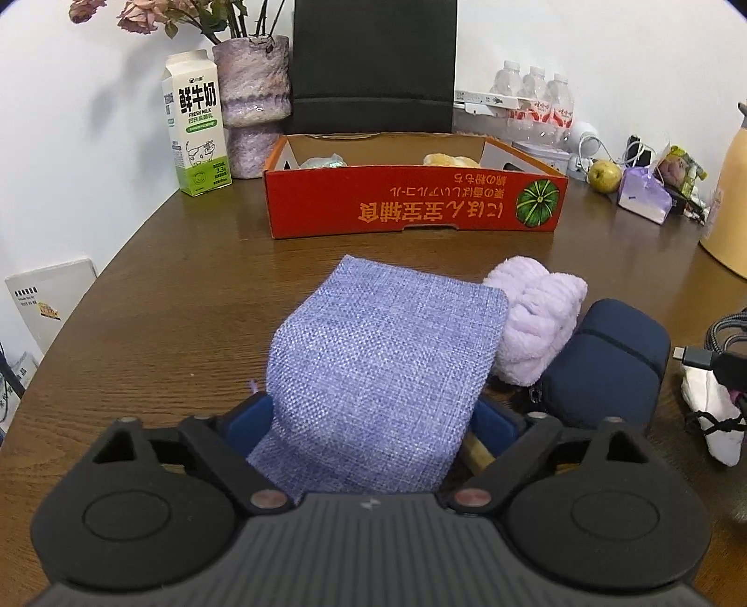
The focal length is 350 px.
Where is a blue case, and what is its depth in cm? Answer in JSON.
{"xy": [607, 360], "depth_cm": 16.3}
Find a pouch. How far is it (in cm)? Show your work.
Position in the image: (387, 355)
Edges: (267, 366), (472, 411)
Span in the image = sqrt((472 - 267)^2 + (411 - 366)^2) = 210 px
Real span ≈ 8.8 cm
Depth = focal length * real span / span in the image = 350 * 8.8 / 210 = 14.7 cm
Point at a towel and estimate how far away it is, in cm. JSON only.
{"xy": [537, 318], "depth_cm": 16.9}
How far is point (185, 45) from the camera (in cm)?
42.8
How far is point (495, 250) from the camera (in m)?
0.321
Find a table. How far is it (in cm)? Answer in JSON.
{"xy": [153, 299], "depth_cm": 25.5}
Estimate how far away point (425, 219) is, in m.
0.337
